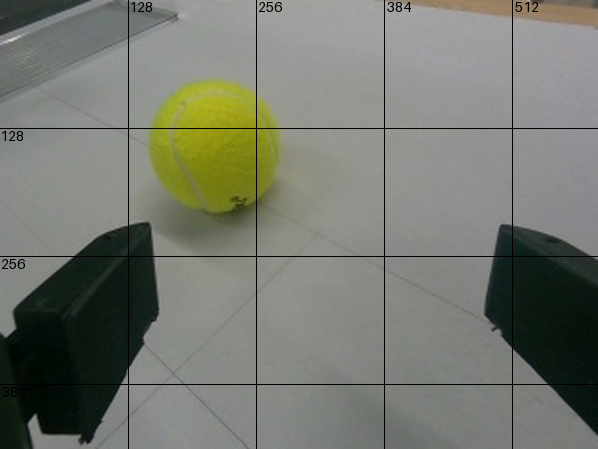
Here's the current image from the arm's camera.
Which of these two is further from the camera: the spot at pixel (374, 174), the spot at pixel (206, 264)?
spot at pixel (374, 174)
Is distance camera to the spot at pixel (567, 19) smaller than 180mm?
No.
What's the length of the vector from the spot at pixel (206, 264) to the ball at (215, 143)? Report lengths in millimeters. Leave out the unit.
60
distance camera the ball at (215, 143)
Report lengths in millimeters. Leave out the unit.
181
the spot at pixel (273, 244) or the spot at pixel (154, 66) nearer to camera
spot at pixel (273, 244)
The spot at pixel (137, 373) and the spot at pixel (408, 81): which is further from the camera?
spot at pixel (408, 81)
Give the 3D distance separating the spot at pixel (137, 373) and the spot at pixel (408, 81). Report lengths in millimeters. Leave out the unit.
264
